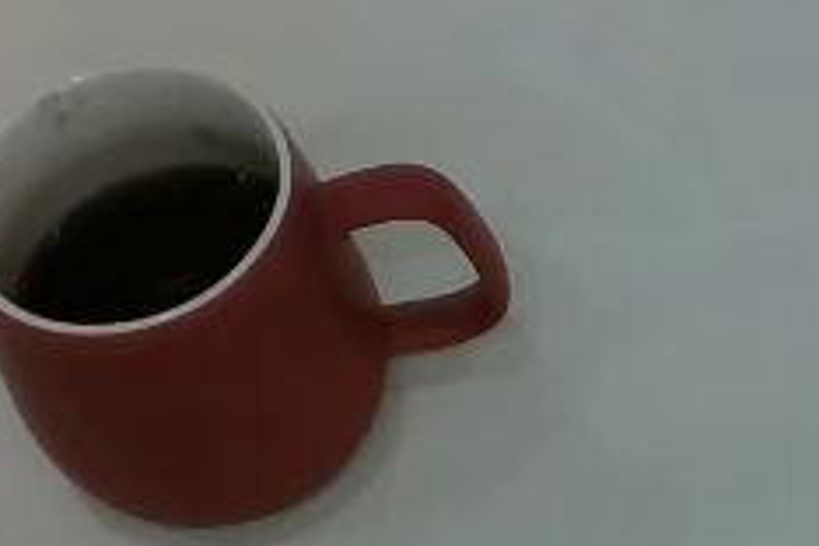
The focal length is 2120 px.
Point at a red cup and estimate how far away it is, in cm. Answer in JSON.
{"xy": [215, 411], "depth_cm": 46.5}
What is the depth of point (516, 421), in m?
0.50
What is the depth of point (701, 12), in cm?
56.4
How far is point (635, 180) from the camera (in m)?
0.54
